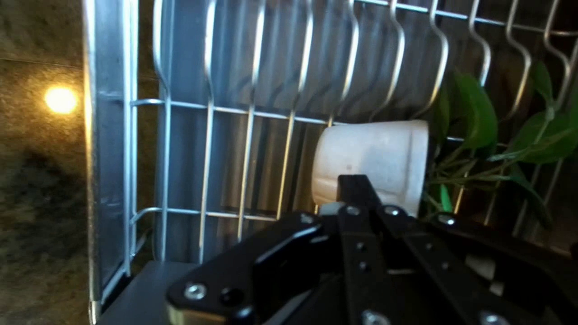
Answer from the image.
Looking through the camera, the potted plant seen at 392,153 is about 20.3 centimetres away.
In the comparison between the surface at 430,182 and the surface at 286,241, the closer to the camera is the surface at 286,241.
Comparing the surface at 373,235 and the surface at 554,27, the more distant object is the surface at 554,27.
Given the surface at 551,203 and the surface at 134,24, the farther one from the lens is the surface at 551,203.
Looking through the camera, the surface at 292,187 is about 28.1 centimetres away.
